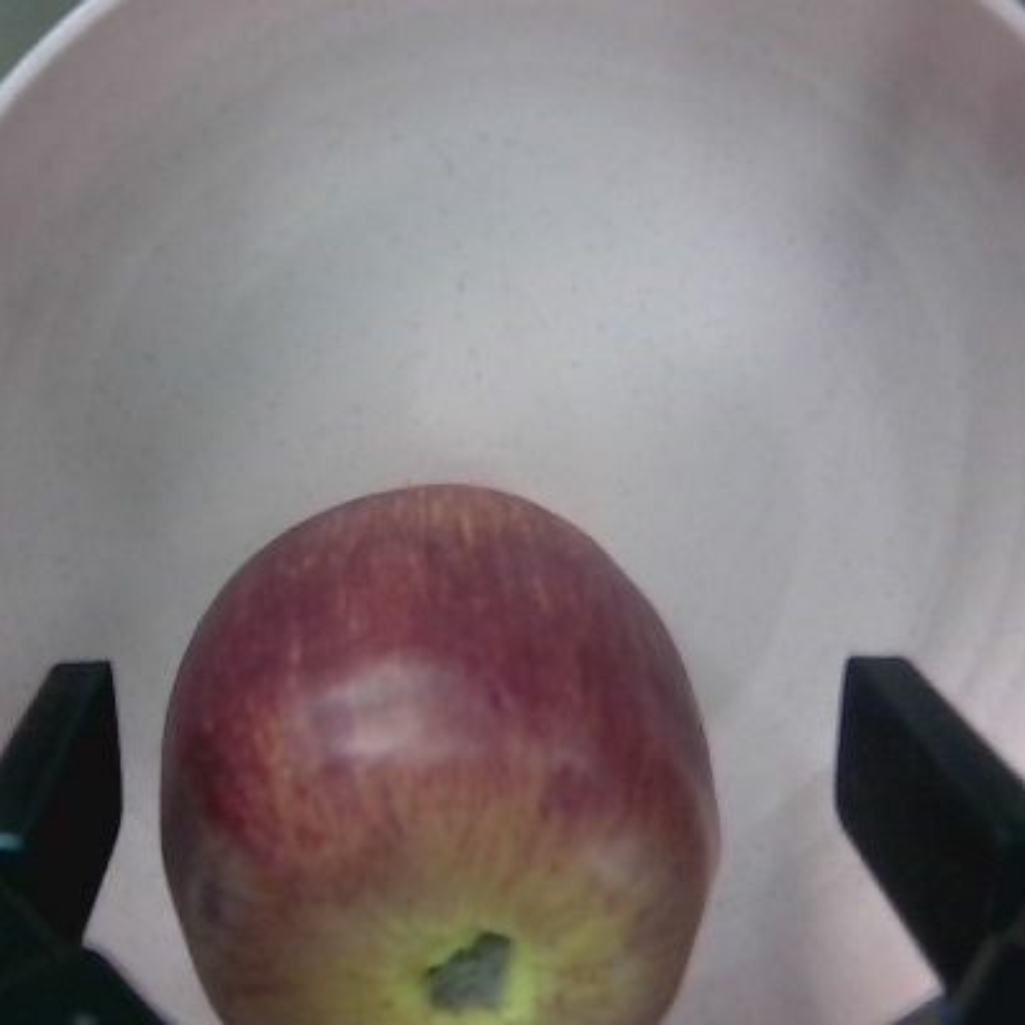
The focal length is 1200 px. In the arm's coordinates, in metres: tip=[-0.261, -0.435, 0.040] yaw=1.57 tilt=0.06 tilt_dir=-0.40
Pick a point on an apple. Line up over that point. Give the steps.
Apple: pixel (436, 782)
Where the gripper would land: (473, 696)
Error right in the picture ≈ -0.005 m
Error up in the picture ≈ 0.004 m
Picture right, in the arm's axes = (cos(yaw), sin(yaw)) = (cos(1.57), sin(1.57)) = (0.001, 1.000)
Picture up, in the arm's axes = (-sin(yaw), cos(yaw)) = (-1.000, 0.001)
Move = error right × picture right + error up × picture up = -0.005 × (0.001, 1.000) + 0.004 × (-1.000, 0.001) = (-0.004, -0.005) m
New position = tip + move = (-0.261, -0.435) + (-0.004, -0.005) = (-0.265, -0.440) m
Distance to move = √((-0.004)² + (-0.005)²) = 0.006 m
Already lined up (within 0.02 m)? 0.006 < 0.02, so yes
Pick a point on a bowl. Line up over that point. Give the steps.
Bowl: pixel (613, 180)
Where the gripper would land: (473, 696)
Error right in the picture ≈ 0.021 m
Error up in the picture ≈ 0.065 m
Picture right, in the arm's axes = (cos(yaw), sin(yaw)) = (cos(1.57), sin(1.57)) = (0.001, 1.000)
Picture up, in the arm's axes = (-sin(yaw), cos(yaw)) = (-1.000, 0.001)
Move = error right × picture right + error up × picture up = 0.021 × (0.001, 1.000) + 0.065 × (-1.000, 0.001) = (-0.065, 0.021) m
New position = tip + move = (-0.261, -0.435) + (-0.065, 0.021) = (-0.326, -0.414) m
Distance to move = √((-0.065)² + 0.021²) = 0.068 m
Already lined up (within 0.02 m)? 0.068 ≥ 0.02, so no
